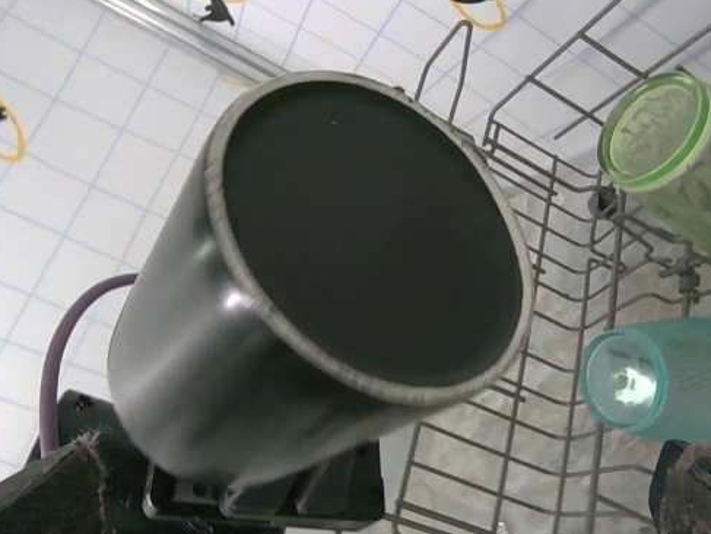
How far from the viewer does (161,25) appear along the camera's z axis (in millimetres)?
774

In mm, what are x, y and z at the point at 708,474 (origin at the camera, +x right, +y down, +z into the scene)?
(49, 29, 78)

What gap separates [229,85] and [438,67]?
31.4 centimetres

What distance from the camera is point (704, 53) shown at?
50.8cm

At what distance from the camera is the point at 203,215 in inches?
3.82

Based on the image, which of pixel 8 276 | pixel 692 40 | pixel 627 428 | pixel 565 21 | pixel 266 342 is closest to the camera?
pixel 266 342

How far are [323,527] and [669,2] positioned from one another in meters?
0.497

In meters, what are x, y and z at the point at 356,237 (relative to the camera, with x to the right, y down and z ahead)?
(0.000, -0.006, 0.111)

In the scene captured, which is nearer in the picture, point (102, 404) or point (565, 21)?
point (102, 404)

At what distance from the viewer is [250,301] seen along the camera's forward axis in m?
0.092

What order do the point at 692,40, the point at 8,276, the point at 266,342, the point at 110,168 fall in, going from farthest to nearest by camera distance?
the point at 110,168, the point at 8,276, the point at 692,40, the point at 266,342

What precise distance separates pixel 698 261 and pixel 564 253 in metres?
0.216

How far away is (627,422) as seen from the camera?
0.965ft

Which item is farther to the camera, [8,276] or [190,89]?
[190,89]

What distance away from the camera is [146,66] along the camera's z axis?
787 millimetres

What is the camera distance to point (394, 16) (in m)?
0.627

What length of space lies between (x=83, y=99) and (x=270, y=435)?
2.529 ft

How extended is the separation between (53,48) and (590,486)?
804mm

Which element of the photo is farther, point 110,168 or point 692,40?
point 110,168

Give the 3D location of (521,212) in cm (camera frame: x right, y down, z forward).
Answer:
(22.5, -7.4, 76.9)

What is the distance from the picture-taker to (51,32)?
29.61 inches

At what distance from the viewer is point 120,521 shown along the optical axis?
11.23 inches

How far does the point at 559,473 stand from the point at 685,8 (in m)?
0.413
